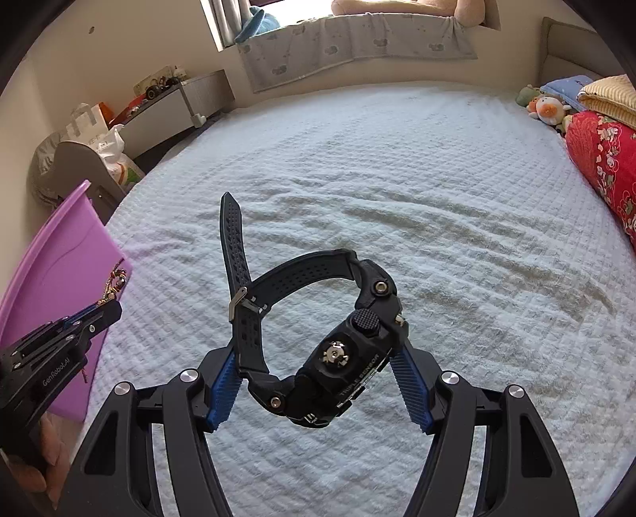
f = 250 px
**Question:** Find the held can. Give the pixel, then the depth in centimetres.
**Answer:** no held can visible

**Question:** Point to the chunky black wristwatch.
**Answer:** [338, 358]

